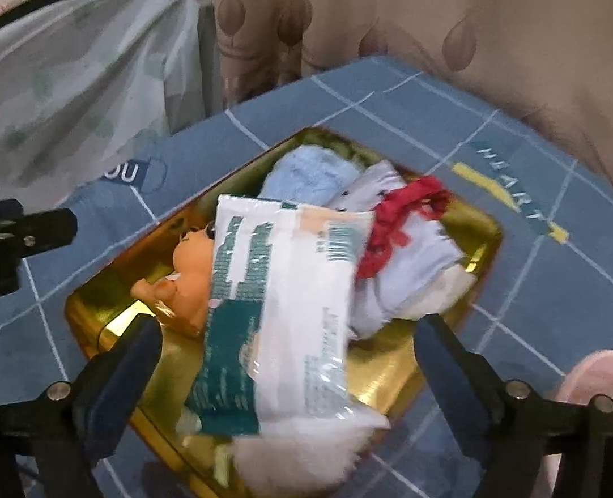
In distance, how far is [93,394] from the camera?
0.218 ft

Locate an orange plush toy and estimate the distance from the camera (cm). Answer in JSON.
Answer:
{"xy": [191, 284], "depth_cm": 19.3}

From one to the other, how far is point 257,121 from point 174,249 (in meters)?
0.193

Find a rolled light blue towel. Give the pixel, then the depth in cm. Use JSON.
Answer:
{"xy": [306, 171], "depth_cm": 25.5}

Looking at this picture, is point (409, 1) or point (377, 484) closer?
point (377, 484)

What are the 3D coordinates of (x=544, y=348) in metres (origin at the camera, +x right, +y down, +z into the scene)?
(0.176, 0.077, 0.206)

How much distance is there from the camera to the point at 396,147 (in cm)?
33.7

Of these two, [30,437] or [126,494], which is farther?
[126,494]

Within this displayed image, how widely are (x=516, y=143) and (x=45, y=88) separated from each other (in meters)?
0.770

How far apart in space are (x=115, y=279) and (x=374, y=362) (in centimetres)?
17.0

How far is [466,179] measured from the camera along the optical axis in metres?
0.311

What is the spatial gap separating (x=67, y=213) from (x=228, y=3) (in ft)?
1.649

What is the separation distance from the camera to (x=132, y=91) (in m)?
0.576

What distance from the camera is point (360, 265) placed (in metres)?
0.191

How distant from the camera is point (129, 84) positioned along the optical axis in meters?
0.568

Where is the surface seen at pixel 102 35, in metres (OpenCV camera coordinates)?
(-0.385, -0.399, 0.483)

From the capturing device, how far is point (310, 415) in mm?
135

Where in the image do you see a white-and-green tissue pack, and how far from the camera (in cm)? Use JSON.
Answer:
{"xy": [283, 319], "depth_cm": 15.3}

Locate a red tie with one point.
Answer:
(379, 245)

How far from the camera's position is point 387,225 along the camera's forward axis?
198mm

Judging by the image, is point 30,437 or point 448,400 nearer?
point 30,437
